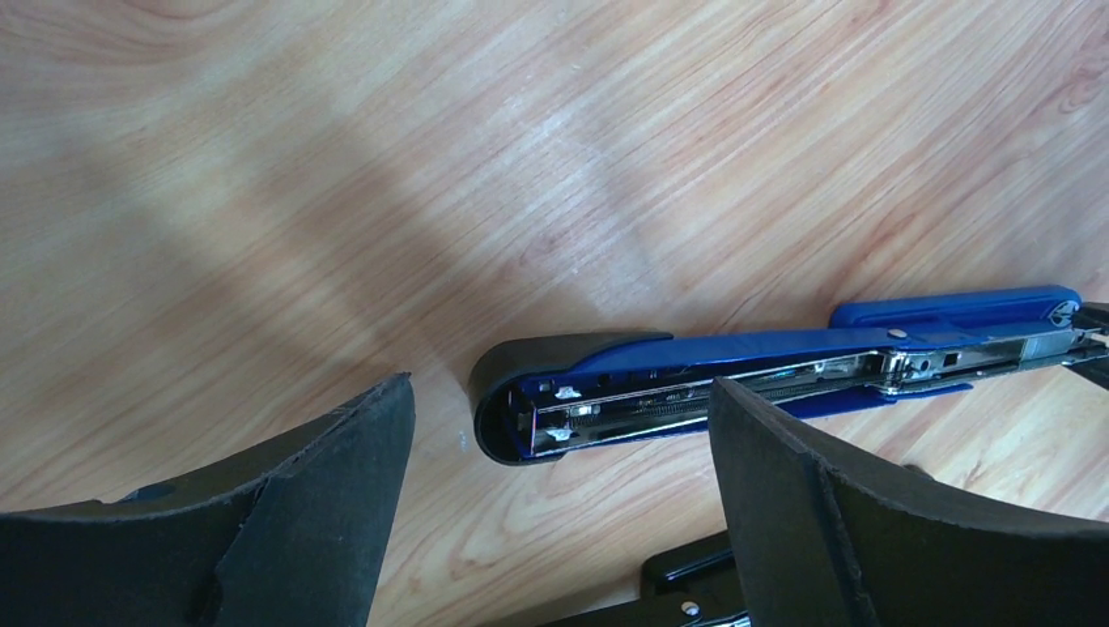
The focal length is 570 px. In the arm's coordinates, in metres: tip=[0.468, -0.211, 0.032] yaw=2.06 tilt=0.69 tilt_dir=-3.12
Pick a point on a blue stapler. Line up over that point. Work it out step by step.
Blue stapler: pixel (583, 391)
Spot straight below the gripper: (559, 384)
Gap right in the image ≈ 0.007 m
Gap up in the image ≈ -0.002 m
Image right, in the arm's axes = (cos(yaw), sin(yaw)) = (cos(2.06), sin(2.06)) = (-0.470, 0.883)
Image up, in the arm's axes = (-sin(yaw), cos(yaw)) = (-0.883, -0.470)
Move = gap right × image right + gap up × image up = 0.007 × (-0.470, 0.883) + (-0.002) × (-0.883, -0.470) = (-0.002, 0.007) m
New position = tip + move = (0.468, -0.211) + (-0.002, 0.007) = (0.466, -0.204) m
Length of the move = √((-0.002)² + 0.007²) = 0.007 m
Already lined up (within 0.02 m)? 0.007 < 0.02, so yes
